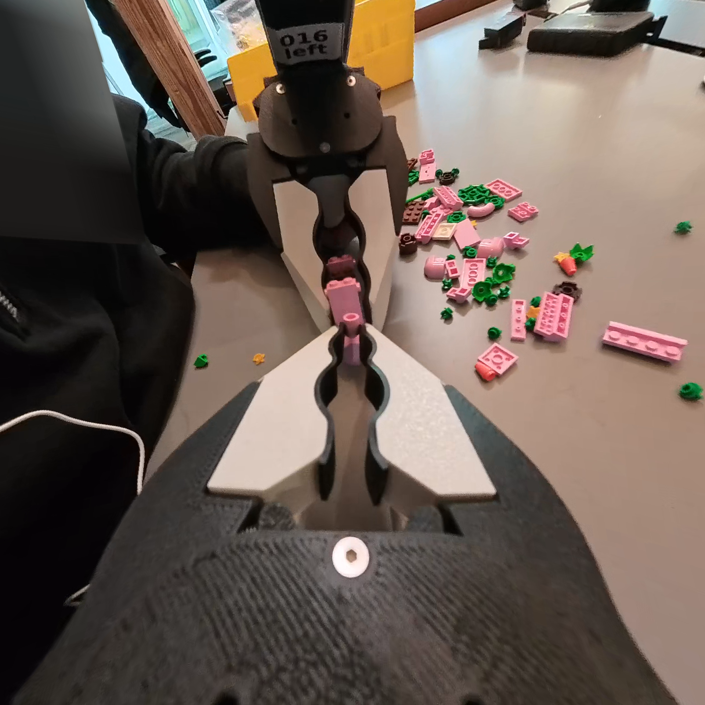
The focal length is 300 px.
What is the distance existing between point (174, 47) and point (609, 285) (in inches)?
81.34

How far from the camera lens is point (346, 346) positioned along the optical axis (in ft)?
0.546

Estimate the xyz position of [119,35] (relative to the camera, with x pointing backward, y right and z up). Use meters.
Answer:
(-1.497, -1.177, 1.603)

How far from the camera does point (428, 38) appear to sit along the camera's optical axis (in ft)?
1.915

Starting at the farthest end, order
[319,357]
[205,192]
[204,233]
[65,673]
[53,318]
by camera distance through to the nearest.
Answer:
[204,233]
[205,192]
[53,318]
[319,357]
[65,673]

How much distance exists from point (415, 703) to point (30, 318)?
0.775 feet

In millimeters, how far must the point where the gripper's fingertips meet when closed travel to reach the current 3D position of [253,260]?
204

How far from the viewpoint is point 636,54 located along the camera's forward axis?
13.61 inches

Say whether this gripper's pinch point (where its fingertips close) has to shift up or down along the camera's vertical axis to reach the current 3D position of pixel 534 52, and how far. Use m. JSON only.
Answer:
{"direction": "up", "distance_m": 0.414}

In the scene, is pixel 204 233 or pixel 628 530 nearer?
pixel 628 530

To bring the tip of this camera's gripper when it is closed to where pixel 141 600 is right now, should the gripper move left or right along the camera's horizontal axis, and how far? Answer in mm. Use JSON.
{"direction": "left", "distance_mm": 32}

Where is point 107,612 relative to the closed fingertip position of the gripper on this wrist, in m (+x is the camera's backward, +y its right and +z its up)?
(0.106, -0.039, -0.055)

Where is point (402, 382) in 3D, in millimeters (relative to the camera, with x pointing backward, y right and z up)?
(-95, 16, -10)

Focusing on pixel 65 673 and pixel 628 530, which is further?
pixel 628 530

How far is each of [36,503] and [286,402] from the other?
0.536 ft

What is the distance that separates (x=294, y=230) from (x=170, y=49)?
6.481 feet

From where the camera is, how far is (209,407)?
0.716 ft

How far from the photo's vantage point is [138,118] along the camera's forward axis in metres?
0.289

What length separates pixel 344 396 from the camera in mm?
195

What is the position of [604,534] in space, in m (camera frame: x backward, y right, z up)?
(-0.127, 0.108, -0.078)

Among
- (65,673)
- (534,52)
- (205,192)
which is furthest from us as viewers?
(534,52)

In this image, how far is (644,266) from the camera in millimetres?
193

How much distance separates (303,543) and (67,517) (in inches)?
7.63

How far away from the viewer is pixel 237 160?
0.271m

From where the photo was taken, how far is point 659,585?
4.51 inches

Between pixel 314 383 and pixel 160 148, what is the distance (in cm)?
35.4

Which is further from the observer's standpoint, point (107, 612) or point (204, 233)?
point (204, 233)
